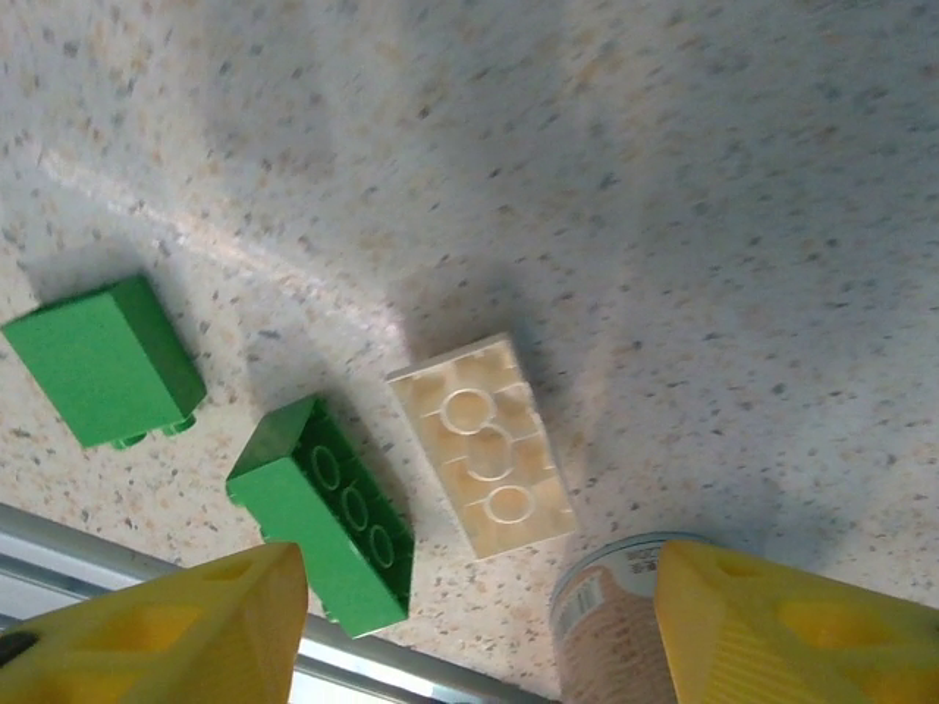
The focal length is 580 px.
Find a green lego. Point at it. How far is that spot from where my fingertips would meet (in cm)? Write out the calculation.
Where the fingertips would meet: at (480, 571), depth ≈ 9.3 cm
Green lego: at (301, 480), depth ≈ 14.3 cm
Ahead = object depth − fingertip depth = 14.3 − 9.3 = 5.0 cm
Right of the fingertips ≈ -4.4 cm
Down from the fingertips ≈ -0.4 cm
Total distance = √(ahead² + right² + down²) = √(5.0² + (-4.4)² + (-0.4)²) = 6.7 cm
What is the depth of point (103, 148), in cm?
13.7
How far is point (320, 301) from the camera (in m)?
0.155
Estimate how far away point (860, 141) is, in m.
0.140
